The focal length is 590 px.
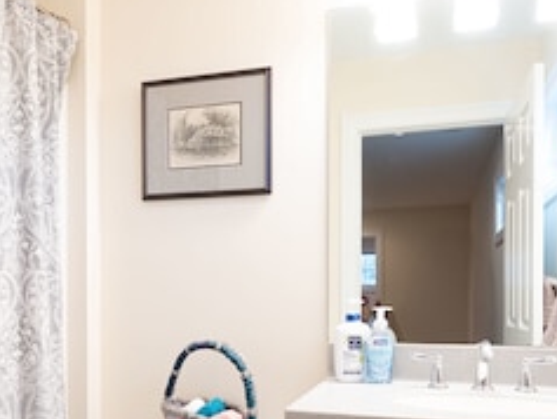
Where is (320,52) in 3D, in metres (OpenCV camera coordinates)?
(0.10, -0.43, 1.84)

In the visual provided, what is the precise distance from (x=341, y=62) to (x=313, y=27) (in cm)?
14

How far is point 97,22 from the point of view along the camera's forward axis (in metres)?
1.99

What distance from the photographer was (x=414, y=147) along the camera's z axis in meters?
1.79

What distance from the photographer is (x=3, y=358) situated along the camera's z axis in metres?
1.42

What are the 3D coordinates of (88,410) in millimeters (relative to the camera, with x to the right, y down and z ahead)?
(-607, 638, 1735)

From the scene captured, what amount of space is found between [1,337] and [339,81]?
1188mm

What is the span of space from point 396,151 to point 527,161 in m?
0.34

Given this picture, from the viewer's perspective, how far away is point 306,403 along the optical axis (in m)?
1.28

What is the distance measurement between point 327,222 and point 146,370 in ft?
2.41

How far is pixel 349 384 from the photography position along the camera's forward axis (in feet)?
5.25

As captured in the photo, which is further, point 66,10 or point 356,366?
point 66,10

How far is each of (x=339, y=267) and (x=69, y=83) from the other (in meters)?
1.04

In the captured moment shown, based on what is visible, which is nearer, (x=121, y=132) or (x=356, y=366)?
(x=356, y=366)

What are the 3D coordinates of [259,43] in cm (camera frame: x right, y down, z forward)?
(-7, -48, 188)

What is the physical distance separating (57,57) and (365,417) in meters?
1.38

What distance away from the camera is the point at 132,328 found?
1.85m

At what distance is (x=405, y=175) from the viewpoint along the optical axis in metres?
1.78

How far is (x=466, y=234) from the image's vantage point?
1.76 metres

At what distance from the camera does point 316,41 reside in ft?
6.06
